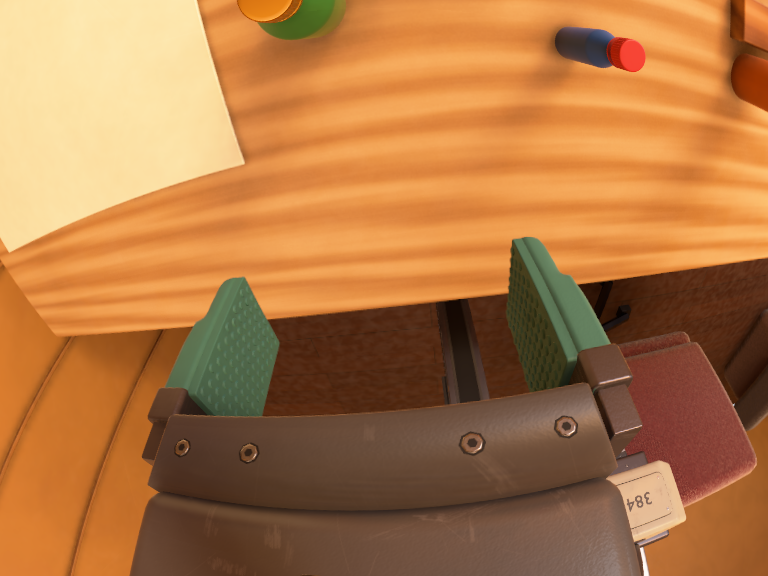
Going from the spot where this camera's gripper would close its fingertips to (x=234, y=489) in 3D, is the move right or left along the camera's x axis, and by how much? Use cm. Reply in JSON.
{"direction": "left", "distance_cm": 2.8}

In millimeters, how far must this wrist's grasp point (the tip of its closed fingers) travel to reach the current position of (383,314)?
1373

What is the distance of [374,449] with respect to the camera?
0.198 feet

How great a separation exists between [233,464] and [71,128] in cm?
44.7

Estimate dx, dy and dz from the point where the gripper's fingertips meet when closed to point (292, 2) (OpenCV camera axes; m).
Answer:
(-0.045, -0.146, 0.003)

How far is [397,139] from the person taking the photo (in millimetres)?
310

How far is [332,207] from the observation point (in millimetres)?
358

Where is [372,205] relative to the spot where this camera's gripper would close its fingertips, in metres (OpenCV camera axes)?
(-0.011, -0.087, 0.225)

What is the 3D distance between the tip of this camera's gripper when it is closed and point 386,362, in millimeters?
1625

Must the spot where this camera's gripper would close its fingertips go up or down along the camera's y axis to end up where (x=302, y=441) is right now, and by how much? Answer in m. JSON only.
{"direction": "down", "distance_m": 0.026}

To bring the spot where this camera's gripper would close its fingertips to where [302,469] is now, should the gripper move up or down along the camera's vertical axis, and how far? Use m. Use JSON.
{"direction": "down", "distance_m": 0.030}

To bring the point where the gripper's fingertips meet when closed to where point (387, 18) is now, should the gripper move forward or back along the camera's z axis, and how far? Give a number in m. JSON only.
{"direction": "forward", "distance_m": 0.106}

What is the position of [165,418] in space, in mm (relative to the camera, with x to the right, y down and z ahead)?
(-58, 34, 78)

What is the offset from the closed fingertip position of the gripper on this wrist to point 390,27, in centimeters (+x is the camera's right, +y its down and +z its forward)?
(0.6, -22.0, 11.1)

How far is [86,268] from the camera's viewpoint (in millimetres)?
407

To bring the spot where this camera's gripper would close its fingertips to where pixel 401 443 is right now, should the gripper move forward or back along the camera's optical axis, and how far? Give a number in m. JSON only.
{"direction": "back", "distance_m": 0.071}

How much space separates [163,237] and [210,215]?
0.08 metres

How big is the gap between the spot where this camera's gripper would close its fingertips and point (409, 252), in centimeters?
26.8

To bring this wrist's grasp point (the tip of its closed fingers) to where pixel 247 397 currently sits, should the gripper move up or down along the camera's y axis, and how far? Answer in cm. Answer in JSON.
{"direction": "down", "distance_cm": 3.4}
